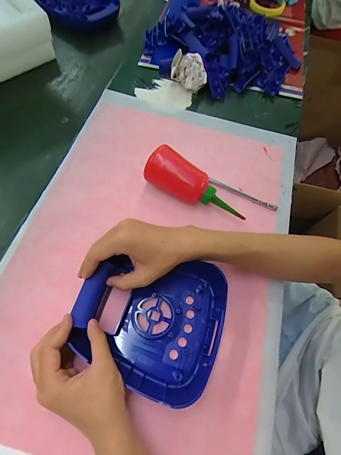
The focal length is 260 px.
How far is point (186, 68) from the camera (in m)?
0.503
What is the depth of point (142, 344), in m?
0.304
